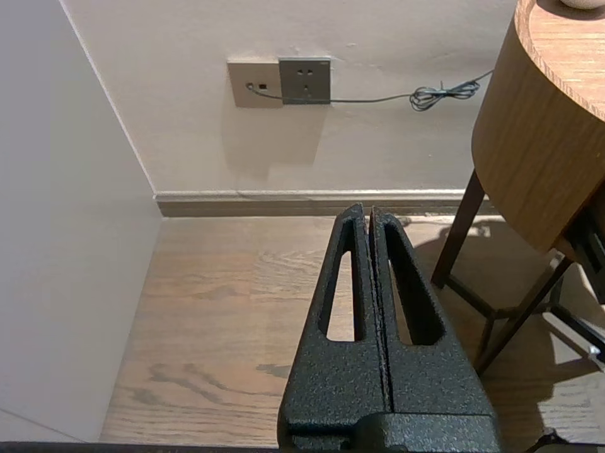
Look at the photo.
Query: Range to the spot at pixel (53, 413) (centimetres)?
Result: The camera is 54.1 cm from the spot at pixel (53, 413).
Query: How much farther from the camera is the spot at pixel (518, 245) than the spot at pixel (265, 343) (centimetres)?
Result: The spot at pixel (518, 245) is 11.5 cm farther back.
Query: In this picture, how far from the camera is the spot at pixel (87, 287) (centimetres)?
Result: The camera is 62.2 cm from the spot at pixel (87, 287).
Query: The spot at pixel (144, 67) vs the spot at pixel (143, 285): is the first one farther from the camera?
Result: nope
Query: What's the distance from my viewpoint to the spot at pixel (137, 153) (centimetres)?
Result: I'd say 79.1 cm.
